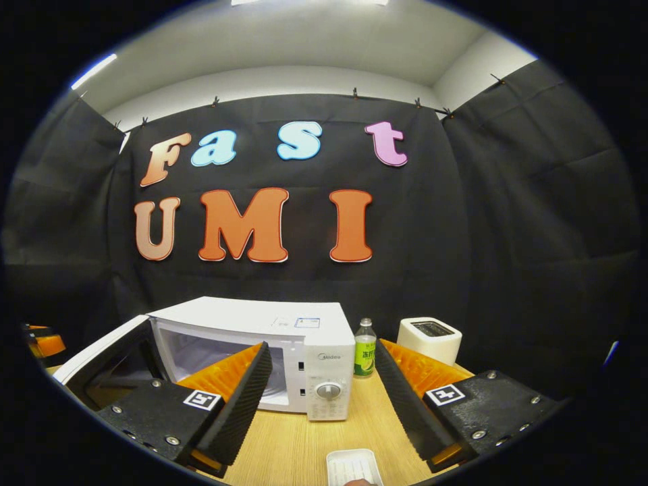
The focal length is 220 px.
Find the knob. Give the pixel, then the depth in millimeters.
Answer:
(328,390), 267 millimeters

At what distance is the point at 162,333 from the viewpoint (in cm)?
29.2

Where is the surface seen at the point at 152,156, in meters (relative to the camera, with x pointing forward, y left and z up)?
(0.711, 0.820, 0.479)

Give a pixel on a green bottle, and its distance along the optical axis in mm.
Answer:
[364, 348], 470 mm

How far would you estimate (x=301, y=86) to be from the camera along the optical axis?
0.96 metres

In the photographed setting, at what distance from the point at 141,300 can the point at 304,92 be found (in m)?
1.46

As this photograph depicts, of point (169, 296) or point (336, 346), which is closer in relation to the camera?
point (336, 346)

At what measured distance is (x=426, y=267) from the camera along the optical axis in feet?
2.55

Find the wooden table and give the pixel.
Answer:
(296, 445)

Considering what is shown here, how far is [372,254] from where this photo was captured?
76.9 cm

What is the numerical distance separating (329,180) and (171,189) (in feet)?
2.22

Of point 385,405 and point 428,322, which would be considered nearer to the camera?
point 385,405

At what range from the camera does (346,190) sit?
2.585 ft

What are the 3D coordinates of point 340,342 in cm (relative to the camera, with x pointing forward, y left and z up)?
(27.8, -2.5, -16.2)

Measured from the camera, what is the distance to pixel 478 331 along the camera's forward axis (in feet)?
2.16

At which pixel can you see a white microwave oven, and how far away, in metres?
(289, 351), 0.290 metres

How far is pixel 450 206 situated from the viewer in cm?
81.7

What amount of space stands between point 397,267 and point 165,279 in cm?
93.2

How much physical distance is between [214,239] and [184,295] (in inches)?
11.46

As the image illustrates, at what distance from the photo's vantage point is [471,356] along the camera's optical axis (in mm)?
647
